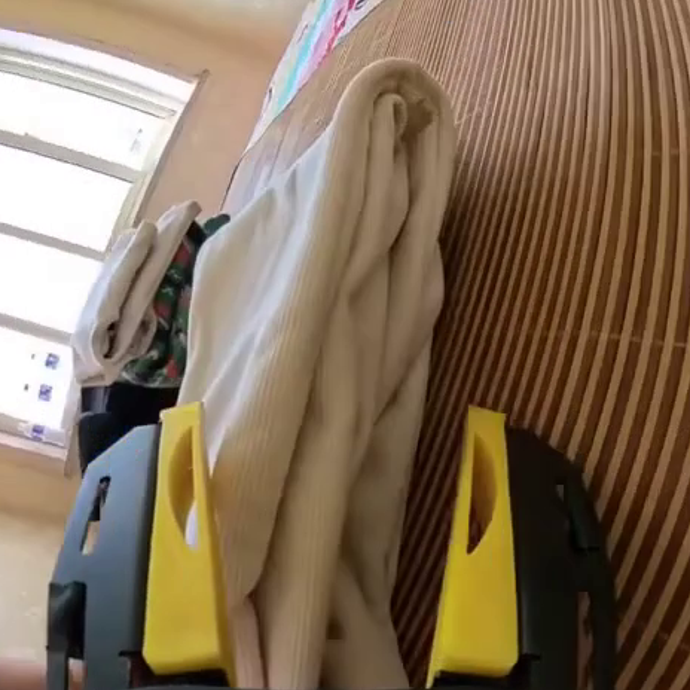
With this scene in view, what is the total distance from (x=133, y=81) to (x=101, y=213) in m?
0.666

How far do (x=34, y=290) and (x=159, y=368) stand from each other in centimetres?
149.0

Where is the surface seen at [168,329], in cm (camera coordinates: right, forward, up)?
(-28.9, 65.4, 3.2)

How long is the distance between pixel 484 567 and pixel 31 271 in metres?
2.136

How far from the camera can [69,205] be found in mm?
1645

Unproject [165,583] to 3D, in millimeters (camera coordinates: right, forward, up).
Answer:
(-32, 62, -42)

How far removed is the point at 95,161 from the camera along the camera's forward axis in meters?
1.666

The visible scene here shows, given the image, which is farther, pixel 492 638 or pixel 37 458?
pixel 37 458

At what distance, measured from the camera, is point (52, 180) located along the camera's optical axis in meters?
1.607

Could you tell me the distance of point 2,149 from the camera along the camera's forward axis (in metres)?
1.487

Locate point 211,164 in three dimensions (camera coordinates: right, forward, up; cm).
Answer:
(-56.6, 170.8, 80.3)

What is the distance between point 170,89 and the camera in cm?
170.4

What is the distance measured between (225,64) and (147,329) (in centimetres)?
168.8

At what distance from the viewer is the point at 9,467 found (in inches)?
56.73

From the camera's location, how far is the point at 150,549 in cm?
6.8

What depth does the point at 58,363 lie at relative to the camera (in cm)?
160.7

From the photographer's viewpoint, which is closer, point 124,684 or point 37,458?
point 124,684

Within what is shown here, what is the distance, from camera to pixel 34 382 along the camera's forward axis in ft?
5.140

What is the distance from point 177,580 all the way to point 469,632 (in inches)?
2.06
